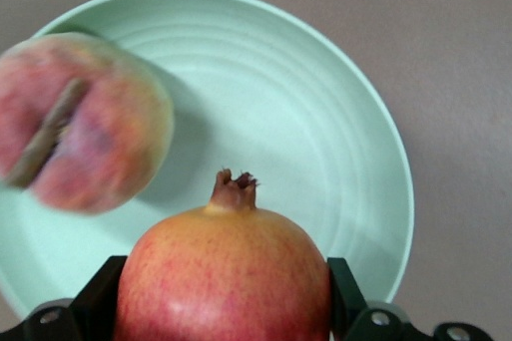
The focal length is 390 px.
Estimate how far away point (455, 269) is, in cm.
21.1
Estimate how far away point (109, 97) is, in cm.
14.4
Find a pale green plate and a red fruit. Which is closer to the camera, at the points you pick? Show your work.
Pale green plate: pixel (274, 106), depth ≈ 19.3 cm
Red fruit: pixel (224, 287), depth ≈ 11.3 cm
Compare the depths: 11.3 < 19.3
Closer to the camera: red fruit
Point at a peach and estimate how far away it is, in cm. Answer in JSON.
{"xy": [70, 114], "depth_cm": 13.9}
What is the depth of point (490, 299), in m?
0.214
